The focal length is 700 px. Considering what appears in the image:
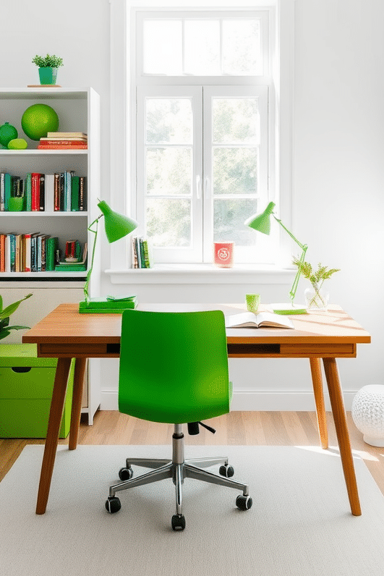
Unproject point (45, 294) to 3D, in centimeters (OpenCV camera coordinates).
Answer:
(-83, 3, 402)

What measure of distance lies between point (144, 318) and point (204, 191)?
188cm

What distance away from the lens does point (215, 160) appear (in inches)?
172

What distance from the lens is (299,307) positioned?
335cm

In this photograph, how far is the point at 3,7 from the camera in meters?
4.15

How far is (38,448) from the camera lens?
3684mm

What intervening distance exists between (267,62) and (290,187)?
0.83 m

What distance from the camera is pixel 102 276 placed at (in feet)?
14.1

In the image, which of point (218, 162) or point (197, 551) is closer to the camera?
point (197, 551)

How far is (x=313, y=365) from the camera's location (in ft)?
12.0

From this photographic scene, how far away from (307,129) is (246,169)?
454 mm

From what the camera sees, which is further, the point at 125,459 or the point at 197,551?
the point at 125,459

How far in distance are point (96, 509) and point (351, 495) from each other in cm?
104

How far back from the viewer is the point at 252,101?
171 inches

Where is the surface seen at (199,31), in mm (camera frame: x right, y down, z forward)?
(46, -1633, 4346)

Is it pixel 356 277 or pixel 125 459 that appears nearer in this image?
pixel 125 459

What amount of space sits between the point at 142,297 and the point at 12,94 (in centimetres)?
143

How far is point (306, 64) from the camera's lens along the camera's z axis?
4.17 m

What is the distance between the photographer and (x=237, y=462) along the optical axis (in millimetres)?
3482

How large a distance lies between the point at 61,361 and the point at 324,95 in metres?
2.35

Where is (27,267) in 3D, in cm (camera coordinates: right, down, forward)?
(-95, -12, 404)

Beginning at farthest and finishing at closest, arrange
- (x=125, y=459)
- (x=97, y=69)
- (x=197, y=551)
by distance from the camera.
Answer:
1. (x=97, y=69)
2. (x=125, y=459)
3. (x=197, y=551)

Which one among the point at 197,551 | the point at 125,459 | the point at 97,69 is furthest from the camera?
the point at 97,69
